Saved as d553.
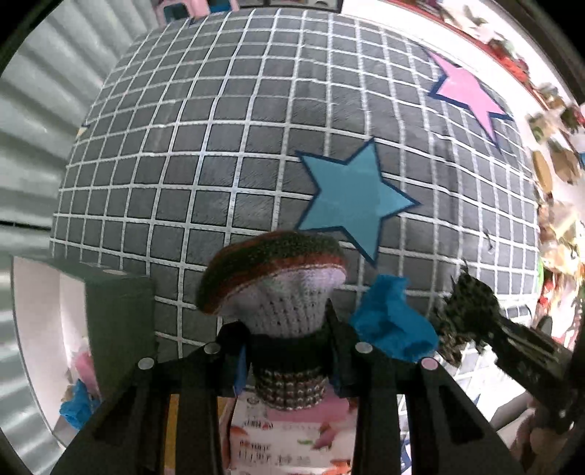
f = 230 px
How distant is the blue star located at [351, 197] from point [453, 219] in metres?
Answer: 0.123 m
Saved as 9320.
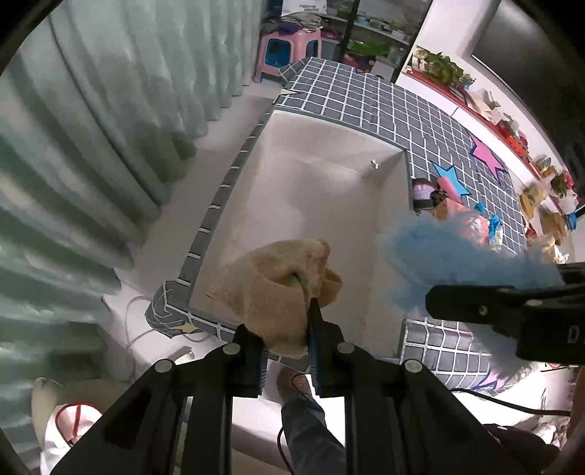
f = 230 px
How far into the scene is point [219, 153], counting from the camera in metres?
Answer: 1.004 m
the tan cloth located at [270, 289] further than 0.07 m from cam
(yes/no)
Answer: yes
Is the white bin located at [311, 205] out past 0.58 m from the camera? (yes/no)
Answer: no
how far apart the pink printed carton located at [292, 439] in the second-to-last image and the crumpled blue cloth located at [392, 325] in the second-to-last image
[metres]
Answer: 0.119 m
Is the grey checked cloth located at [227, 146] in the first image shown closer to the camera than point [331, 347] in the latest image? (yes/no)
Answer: no
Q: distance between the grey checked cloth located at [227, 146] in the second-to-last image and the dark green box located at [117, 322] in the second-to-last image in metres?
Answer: 0.185 m
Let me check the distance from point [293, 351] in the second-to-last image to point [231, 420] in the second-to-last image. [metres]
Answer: 0.136 m
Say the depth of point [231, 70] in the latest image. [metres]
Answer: 0.940 m
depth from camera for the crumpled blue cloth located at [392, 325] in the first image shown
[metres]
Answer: 0.147 m
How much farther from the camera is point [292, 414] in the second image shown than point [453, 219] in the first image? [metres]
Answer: 0.323 m
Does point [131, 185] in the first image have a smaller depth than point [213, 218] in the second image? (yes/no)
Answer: yes
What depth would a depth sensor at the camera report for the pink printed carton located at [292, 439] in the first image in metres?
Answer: 0.130 m
